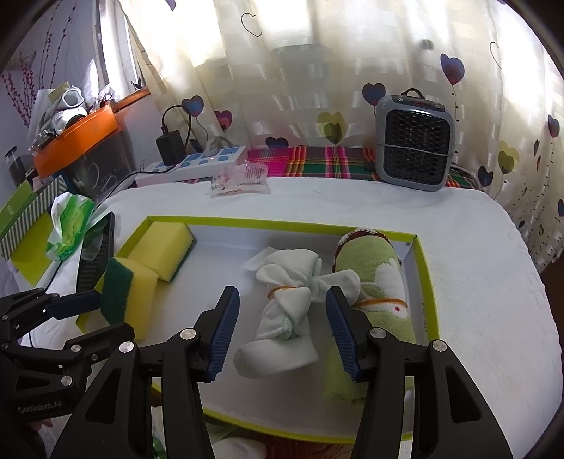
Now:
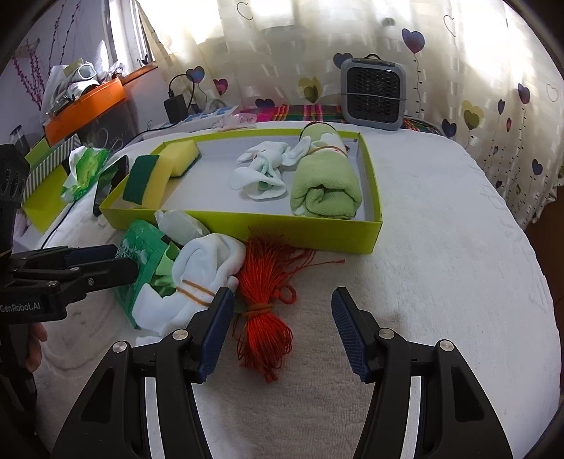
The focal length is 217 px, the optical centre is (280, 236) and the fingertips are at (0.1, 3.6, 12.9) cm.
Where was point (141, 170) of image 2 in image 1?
[115, 287]
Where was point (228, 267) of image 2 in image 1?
out of view
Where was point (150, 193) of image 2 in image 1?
[133, 312]
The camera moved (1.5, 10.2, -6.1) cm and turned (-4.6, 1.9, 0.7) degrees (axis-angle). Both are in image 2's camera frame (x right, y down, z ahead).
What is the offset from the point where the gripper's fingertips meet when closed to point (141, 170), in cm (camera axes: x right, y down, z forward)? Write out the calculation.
In image 1: (115, 287)
Lens distortion: too large to triangulate
Depth ≈ 19.1 cm
Right of the camera ≈ -15.1 cm
Down from the camera ≈ -7.2 cm
From the fingertips = (right, down, depth) − fingertips = (-15.1, -7.2, 19.1) − (0.1, 3.6, 12.9) = (-15.2, -10.8, 6.2) cm
Between the fingers? no
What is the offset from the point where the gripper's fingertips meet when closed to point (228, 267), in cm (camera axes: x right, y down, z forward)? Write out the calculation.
In image 1: out of view, so can't triangulate
Depth ≈ 12.6 cm
Right of the camera = (x − centre x) × depth ÷ focal length = (228 − 280) × 12.6 ÷ 217 = -3.0 cm
Down from the camera = (y − centre y) × depth ÷ focal length = (267 − 236) × 12.6 ÷ 217 = 1.8 cm
From the fingertips = (right, down, depth) − fingertips = (-3.0, 1.8, 12.6) − (0.1, 3.6, 12.9) = (-3.1, -1.8, -0.3) cm
Between the fingers? no
